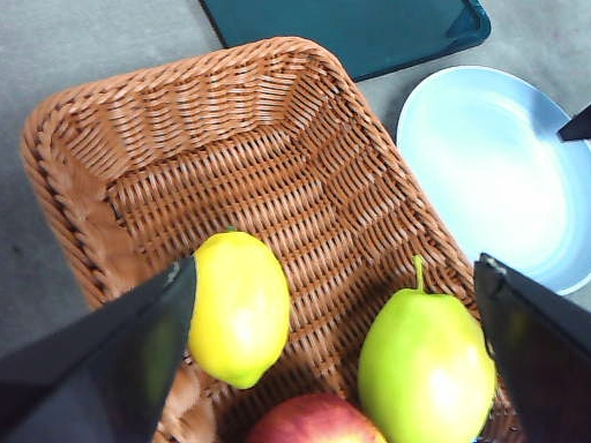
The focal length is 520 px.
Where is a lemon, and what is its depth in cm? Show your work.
Location: (238, 336)
Opposite edges: (234, 385), (245, 233)
Span in the image = sqrt((245 - 234)^2 + (385 - 233)^2) = 152 px
Physical span ≈ 7.6 cm
Distance = focal length * physical span / span in the image = 520 * 7.6 / 152 = 26.0 cm
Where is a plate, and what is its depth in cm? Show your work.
Location: (520, 195)
Opposite edges: (440, 72), (584, 283)
Span in the image = sqrt((584 - 440)^2 + (283 - 72)^2) = 255 px
Physical span ≈ 20.7 cm
Distance = focal length * physical span / span in the image = 520 * 20.7 / 255 = 42.2 cm
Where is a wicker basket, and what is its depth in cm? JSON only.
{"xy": [255, 137], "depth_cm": 36.9}
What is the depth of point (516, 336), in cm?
11.0
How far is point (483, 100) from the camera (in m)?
0.482
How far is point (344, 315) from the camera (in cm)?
33.7
